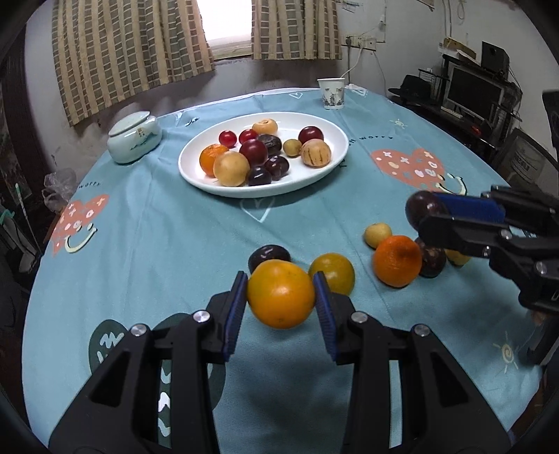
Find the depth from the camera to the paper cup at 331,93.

45.6cm

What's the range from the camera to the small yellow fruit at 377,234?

18.6cm

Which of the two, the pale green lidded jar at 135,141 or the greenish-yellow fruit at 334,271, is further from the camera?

the pale green lidded jar

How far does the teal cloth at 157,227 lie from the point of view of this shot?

22.9cm

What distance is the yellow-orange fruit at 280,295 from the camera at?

10.1cm

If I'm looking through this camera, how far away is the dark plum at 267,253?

17.3cm

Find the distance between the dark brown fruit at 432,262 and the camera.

16.0cm

